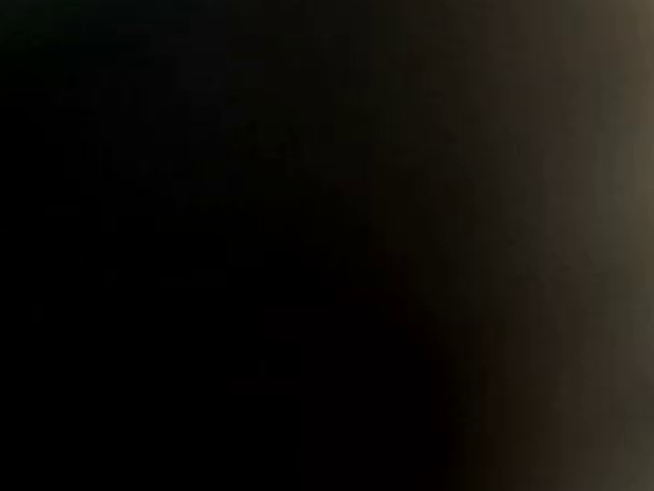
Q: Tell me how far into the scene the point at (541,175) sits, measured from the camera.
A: 1.7in
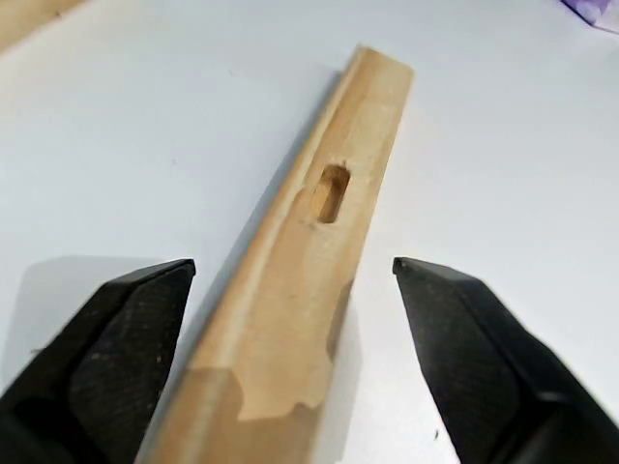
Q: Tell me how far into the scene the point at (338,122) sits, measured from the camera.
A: 5.8in
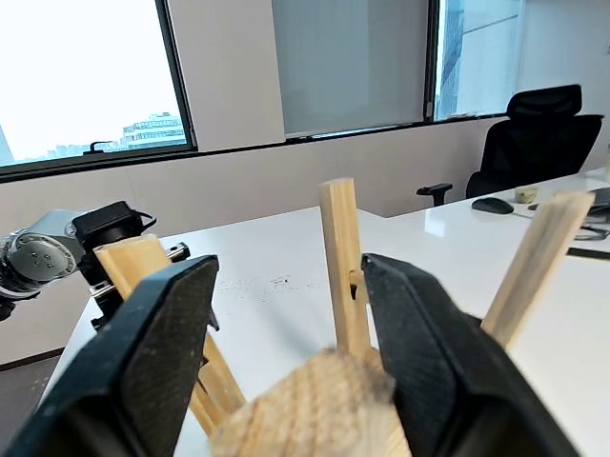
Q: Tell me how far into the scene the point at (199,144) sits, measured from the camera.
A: 52.0in
